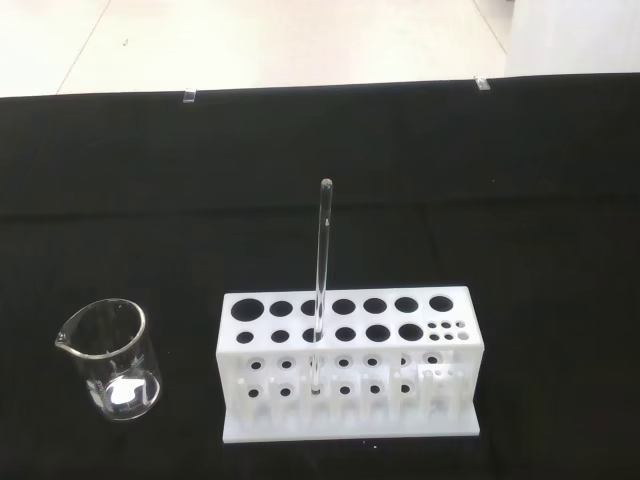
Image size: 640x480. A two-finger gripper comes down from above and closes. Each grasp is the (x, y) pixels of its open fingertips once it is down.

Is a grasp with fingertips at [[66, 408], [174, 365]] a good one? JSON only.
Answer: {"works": false, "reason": "slips"}

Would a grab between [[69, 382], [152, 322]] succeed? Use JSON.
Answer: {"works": true}

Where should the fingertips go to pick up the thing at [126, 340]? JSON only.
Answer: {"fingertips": [[55, 368], [157, 328]]}

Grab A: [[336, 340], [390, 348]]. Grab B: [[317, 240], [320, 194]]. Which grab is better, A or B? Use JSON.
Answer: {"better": "B", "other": "too_narrow"}

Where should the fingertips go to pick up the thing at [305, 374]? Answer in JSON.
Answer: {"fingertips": [[309, 211], [341, 209]]}

